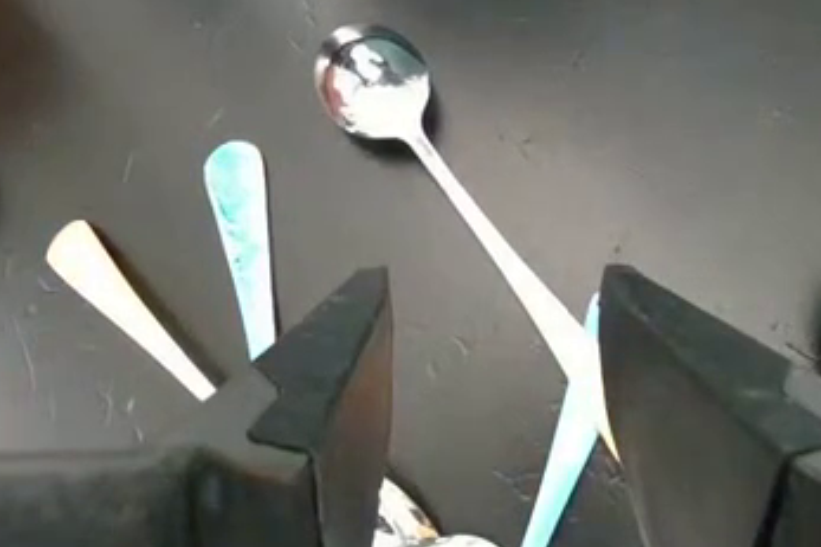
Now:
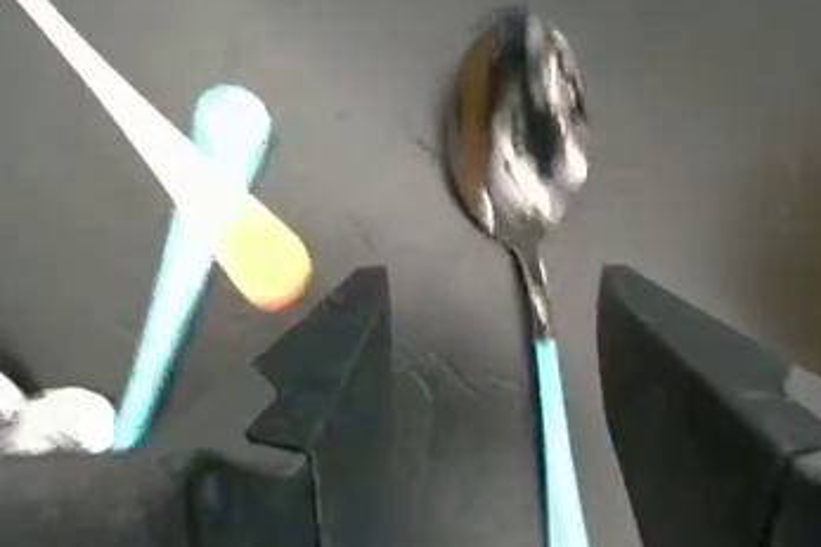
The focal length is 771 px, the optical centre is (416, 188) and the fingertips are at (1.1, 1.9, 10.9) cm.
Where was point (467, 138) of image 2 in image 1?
out of view
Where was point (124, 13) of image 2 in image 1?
[537, 208]
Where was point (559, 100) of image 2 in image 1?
out of view
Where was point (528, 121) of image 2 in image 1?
out of view
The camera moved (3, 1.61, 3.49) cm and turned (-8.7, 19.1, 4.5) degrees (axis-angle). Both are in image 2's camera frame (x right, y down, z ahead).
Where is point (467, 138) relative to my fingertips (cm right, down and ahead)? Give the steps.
In image 1: out of view, so can't triangulate
Depth ≈ 18.5 cm
Right of the camera = (x − centre x) × depth / focal length = (467 − 416) × 18.5 / 771 = 1.2 cm
Down from the camera = (y − centre y) × depth / focal length = (138 − 188) × 18.5 / 771 = -1.2 cm
From the fingertips = (right, down, depth) − fingertips = (1.2, -1.2, 18.5) − (1.1, 1.9, 10.9) = (0.1, -3.1, 7.6) cm
Between the fingers? no
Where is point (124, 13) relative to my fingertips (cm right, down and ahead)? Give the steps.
In image 1: (537, 208)
Lens distortion: small
With the camera's turn undone = (537, 208) rotated by (8.7, -19.1, -4.5) degrees = (274, 90)
Parallax in x = 274 − 124 = 150 px
Pixels from centre = 274 − 416 = -142 px
Depth = (focal length × move right − pixels from centre × move ahead) / parallax = (771 × 3 − (-142) × 3.49) / 150 = (2313 − (-495.58)) / 150 = 2808.58 / 150 = 18.7 cm
Right of the camera = (x − centre x) × depth / focal length = (124 − 416) × 18.7 / 771 = -7.1 cm
Down from the camera = (y − centre y) × depth / focal length = (13 − 188) × 18.7 / 771 = -4.2 cm
From the fingertips = (right, down, depth) − fingertips = (-7.1, -4.2, 18.7) − (1.1, 1.9, 10.9) = (-8.2, -6.1, 7.8) cm
Between the fingers? no
